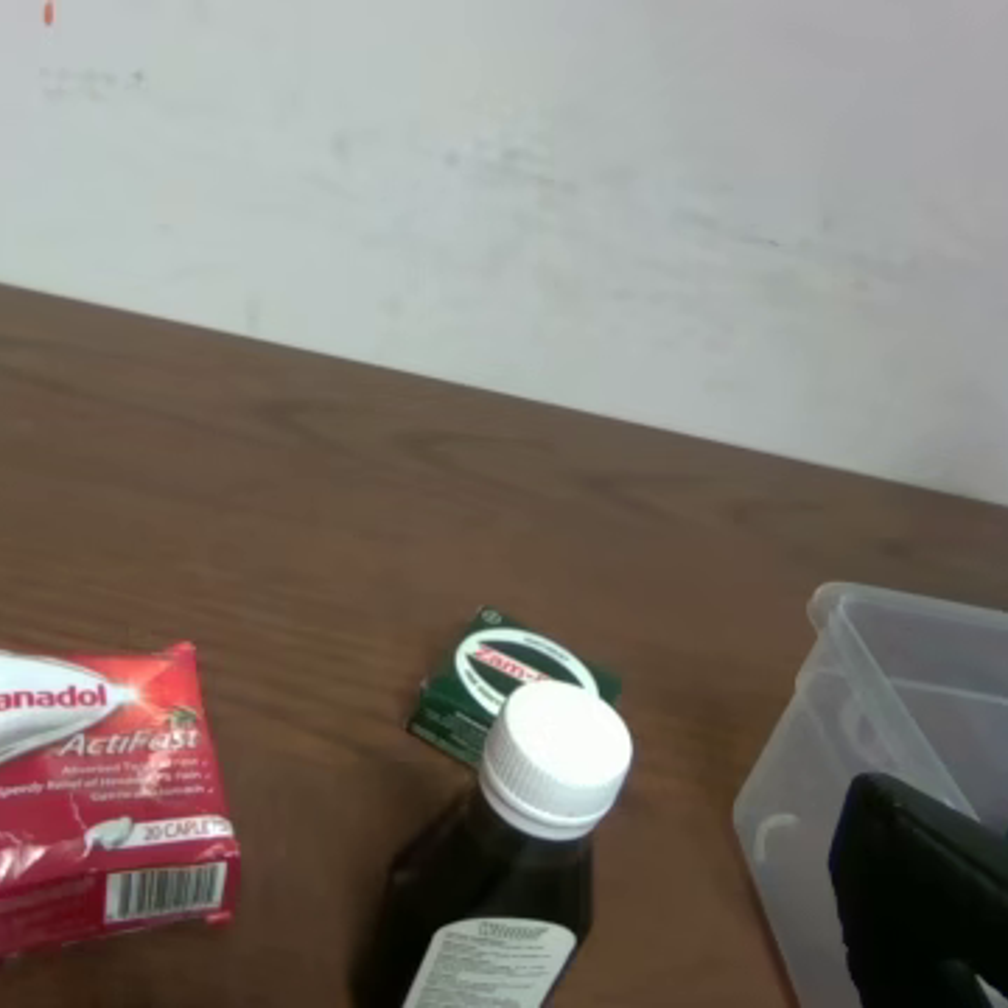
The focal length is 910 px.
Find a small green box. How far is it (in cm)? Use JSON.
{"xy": [502, 656], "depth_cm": 34.8}
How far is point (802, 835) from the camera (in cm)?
29.2
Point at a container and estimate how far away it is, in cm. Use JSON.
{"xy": [1006, 709], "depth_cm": 31.3}
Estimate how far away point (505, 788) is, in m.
0.20
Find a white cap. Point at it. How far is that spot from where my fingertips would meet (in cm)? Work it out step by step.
Where the fingertips would meet: pixel (374, 828), depth ≈ 9.5 cm
White cap: pixel (558, 740), depth ≈ 19.5 cm
Ahead = object depth − fingertip depth = 19.5 − 9.5 = 10.0 cm
Right of the fingertips ≈ 3.8 cm
Down from the fingertips ≈ 1.6 cm
Distance = √(ahead² + right² + down²) = √(10.0² + 3.8² + 1.6²) = 10.8 cm
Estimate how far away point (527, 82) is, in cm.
52.1
